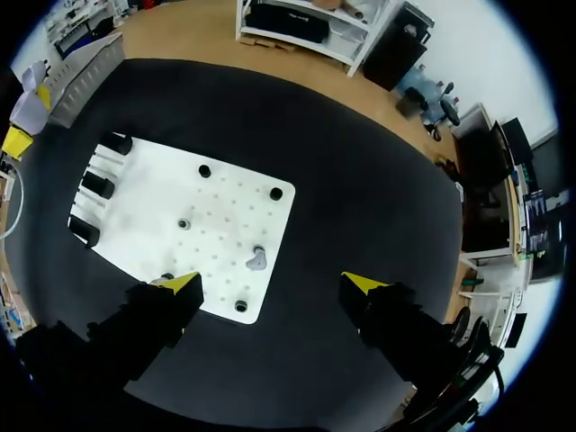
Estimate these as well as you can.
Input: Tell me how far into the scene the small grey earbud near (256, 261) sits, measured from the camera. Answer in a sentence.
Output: The small grey earbud near (256, 261) sits 15.8 centimetres from the camera.
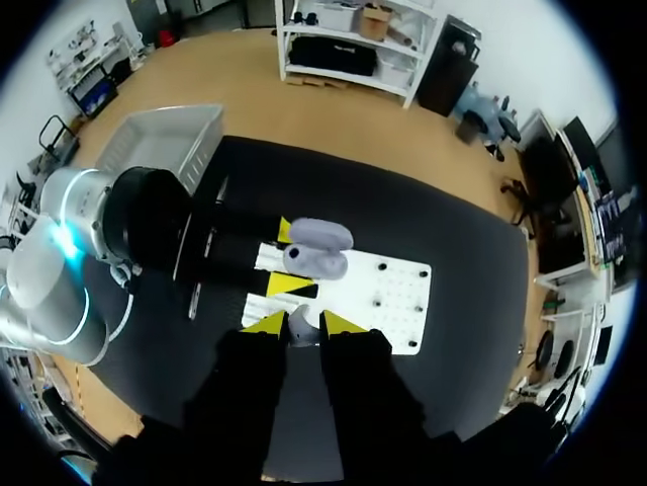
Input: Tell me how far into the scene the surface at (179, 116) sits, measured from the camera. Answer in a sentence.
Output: The surface at (179, 116) sits 37.7 centimetres from the camera.
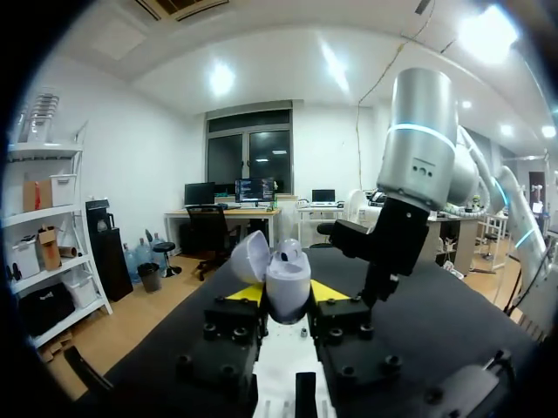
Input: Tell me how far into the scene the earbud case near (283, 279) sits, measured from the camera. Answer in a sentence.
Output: The earbud case near (283, 279) sits 9.2 centimetres from the camera.
